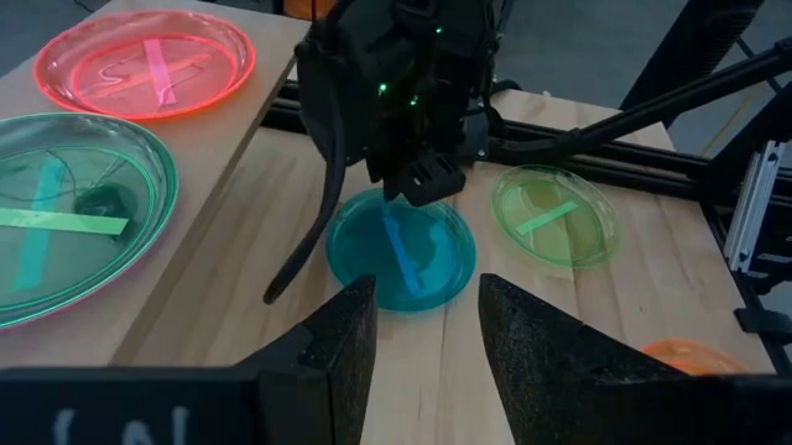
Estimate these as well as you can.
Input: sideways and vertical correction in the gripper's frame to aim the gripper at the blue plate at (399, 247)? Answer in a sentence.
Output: The gripper should go 0.01 m left and 0.11 m down.
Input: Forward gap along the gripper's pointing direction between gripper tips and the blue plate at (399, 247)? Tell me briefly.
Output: 0.30 m forward.
